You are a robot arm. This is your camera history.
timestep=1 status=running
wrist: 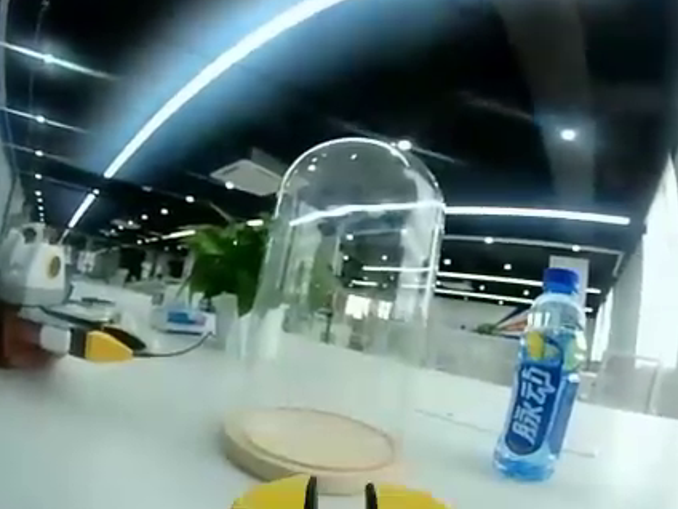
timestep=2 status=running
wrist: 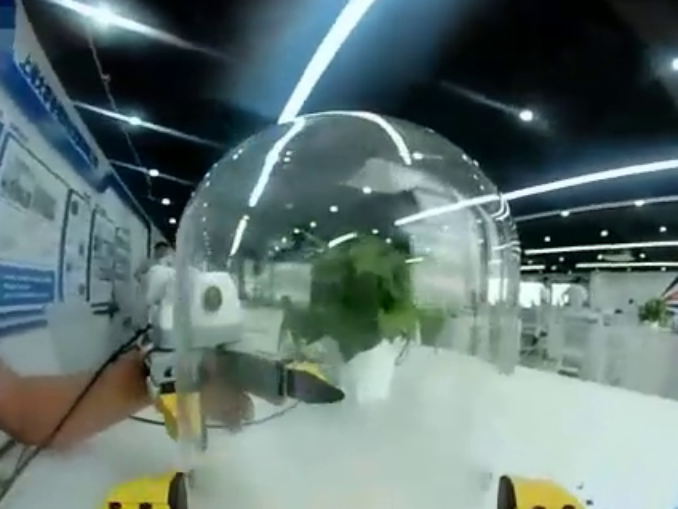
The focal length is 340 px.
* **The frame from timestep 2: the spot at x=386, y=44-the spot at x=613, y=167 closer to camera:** The spot at x=386, y=44
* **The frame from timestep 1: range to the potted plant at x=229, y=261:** 67 cm
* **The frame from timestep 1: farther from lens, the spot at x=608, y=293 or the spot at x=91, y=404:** The spot at x=608, y=293
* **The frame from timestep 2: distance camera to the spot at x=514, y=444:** 39 cm
